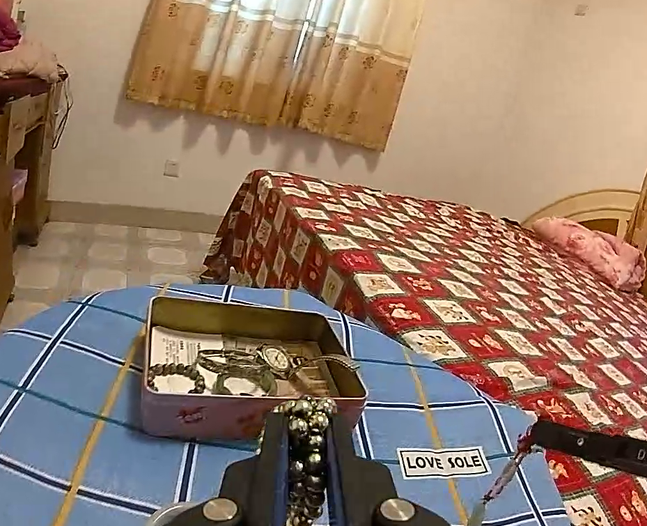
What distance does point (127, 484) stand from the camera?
259 millimetres

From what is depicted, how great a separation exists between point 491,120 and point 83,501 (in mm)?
3111

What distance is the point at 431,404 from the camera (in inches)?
17.78

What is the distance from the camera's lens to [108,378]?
0.35 m

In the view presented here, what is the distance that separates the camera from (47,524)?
197 mm

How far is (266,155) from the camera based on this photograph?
2.39 meters

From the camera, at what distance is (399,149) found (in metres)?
2.65

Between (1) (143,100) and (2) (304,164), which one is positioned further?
(2) (304,164)

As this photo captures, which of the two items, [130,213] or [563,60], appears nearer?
[130,213]

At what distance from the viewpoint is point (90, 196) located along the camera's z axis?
6.829 ft

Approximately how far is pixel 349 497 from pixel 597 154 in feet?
9.11

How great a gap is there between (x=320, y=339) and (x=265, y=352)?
2.73 inches

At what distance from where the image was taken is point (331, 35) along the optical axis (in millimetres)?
2111

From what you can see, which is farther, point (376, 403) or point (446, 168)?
point (446, 168)

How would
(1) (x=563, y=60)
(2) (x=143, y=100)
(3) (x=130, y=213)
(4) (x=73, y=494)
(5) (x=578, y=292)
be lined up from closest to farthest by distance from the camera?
1. (4) (x=73, y=494)
2. (5) (x=578, y=292)
3. (2) (x=143, y=100)
4. (3) (x=130, y=213)
5. (1) (x=563, y=60)

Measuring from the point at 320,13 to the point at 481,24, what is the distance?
3.801 feet

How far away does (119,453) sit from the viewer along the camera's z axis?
283mm

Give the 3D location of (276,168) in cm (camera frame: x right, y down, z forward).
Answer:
(-26.6, -55.1, 245.1)

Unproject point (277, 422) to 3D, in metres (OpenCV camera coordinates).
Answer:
(-0.012, 0.043, 0.109)

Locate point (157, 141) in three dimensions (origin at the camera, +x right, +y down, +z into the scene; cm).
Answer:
(-87.2, -66.7, 210.8)

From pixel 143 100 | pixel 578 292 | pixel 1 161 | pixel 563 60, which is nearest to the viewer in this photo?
pixel 1 161

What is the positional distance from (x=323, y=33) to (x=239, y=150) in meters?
0.81

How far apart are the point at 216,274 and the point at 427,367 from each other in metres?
1.38
